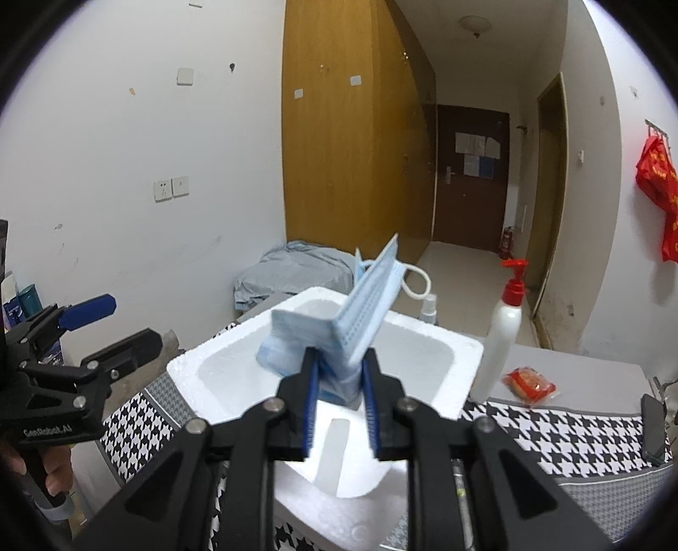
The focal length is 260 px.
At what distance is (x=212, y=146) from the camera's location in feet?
3.169

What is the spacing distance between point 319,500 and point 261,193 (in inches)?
58.07

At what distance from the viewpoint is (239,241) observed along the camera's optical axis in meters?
1.290

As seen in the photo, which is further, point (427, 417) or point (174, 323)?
point (174, 323)

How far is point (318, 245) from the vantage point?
1557mm

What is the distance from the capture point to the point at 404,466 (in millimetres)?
98

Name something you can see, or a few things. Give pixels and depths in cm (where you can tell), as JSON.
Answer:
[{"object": "red snack packet", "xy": [530, 384], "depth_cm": 28.5}, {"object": "white foam box", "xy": [460, 382], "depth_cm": 14.6}, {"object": "dark phone", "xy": [653, 428]}]

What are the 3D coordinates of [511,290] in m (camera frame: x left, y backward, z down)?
(-0.197, -0.252, 0.003)

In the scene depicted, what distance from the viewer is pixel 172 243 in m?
0.929

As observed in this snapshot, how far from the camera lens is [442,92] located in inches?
104.01

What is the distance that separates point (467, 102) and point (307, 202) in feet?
9.874

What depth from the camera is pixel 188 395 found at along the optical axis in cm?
13.2

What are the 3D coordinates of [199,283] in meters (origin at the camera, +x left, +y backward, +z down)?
(0.666, -1.111, -0.021)

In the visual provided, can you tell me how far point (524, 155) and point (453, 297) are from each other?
2.175 meters

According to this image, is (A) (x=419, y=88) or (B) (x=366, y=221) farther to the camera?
(A) (x=419, y=88)

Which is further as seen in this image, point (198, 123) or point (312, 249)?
point (312, 249)

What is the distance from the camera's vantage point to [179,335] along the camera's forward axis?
3.423 ft

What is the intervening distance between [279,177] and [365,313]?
1546 mm
